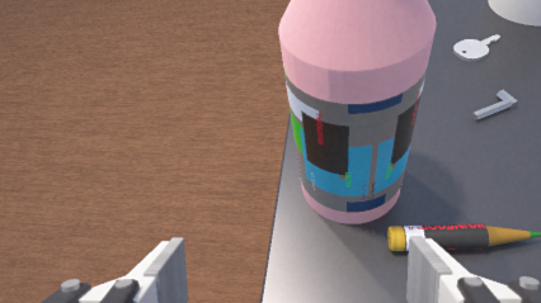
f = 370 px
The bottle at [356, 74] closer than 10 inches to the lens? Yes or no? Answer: Yes
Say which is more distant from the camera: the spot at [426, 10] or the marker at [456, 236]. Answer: The marker at [456, 236]
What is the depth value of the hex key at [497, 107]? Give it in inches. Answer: 11.0 inches
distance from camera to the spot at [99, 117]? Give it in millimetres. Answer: 1468 millimetres
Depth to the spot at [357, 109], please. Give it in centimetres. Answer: 16.4 centimetres
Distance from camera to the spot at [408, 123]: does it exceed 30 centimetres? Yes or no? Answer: No
